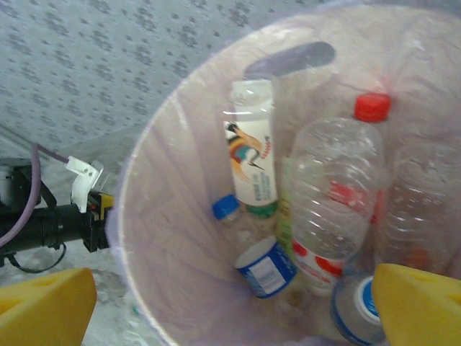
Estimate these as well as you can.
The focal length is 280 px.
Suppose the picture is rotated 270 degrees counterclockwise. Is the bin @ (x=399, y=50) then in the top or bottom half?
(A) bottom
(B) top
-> A
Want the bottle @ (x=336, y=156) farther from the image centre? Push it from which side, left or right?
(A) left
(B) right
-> A
